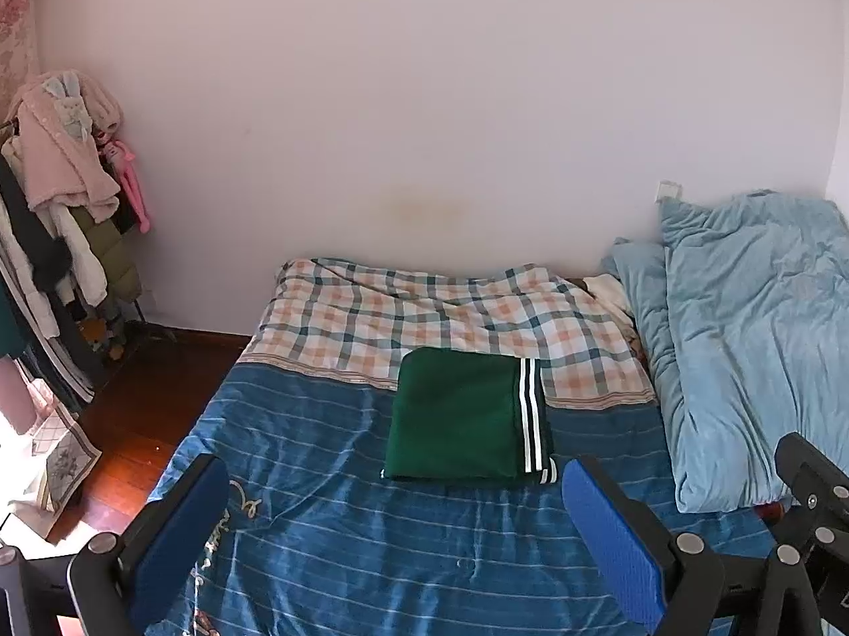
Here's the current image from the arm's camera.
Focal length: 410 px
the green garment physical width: 0.28 meters.
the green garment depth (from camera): 0.70 meters.
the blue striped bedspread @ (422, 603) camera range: 0.54 meters.
